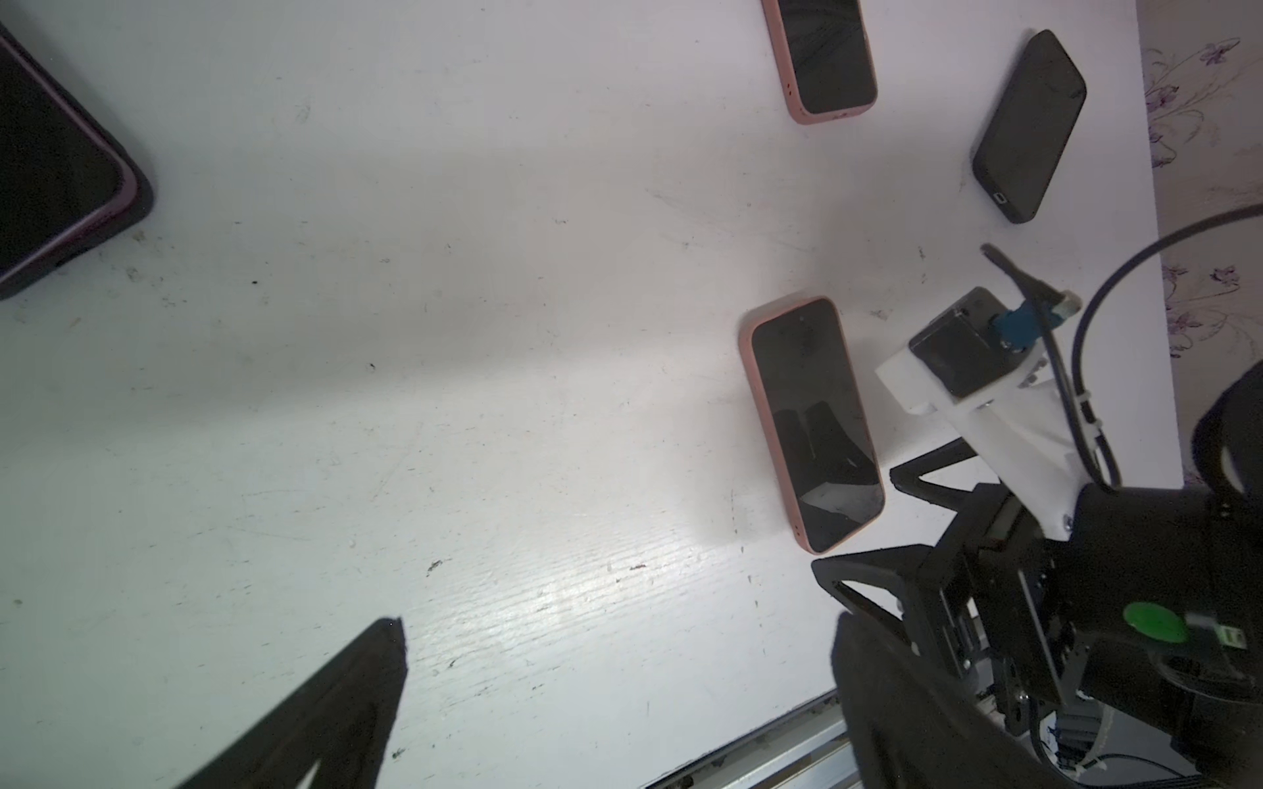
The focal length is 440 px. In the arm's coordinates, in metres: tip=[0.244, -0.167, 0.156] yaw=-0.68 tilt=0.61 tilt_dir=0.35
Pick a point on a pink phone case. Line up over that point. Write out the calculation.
Pink phone case: pixel (800, 113)
Spot straight below the gripper: (530, 504)
Offset right in the picture ≈ 0.174 m
Offset up in the picture ≈ 0.229 m
Picture right, in the arm's axes = (cos(yaw), sin(yaw)) = (cos(-0.68), sin(-0.68)) = (0.778, -0.629)
Picture up, in the arm's axes = (-sin(yaw), cos(yaw)) = (0.629, 0.778)
Move = offset right × picture right + offset up × picture up = 0.174 × (0.778, -0.629) + 0.229 × (0.629, 0.778) = (0.279, 0.069) m
New position = tip + move = (0.244, -0.167) + (0.279, 0.069) = (0.523, -0.098) m
Length of the move = √(0.279² + 0.069²) = 0.287 m
Lined up already (within 0.02 m)? 0.287 ≥ 0.02, so no
